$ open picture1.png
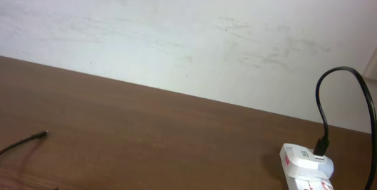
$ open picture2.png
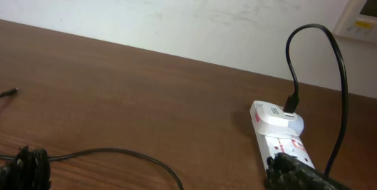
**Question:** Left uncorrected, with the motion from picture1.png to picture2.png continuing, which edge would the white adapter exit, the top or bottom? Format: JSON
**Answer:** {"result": "top"}

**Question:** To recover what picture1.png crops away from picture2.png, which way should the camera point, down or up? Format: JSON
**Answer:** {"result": "down"}

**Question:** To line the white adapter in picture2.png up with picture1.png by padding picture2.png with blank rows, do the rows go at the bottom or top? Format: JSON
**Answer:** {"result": "top"}

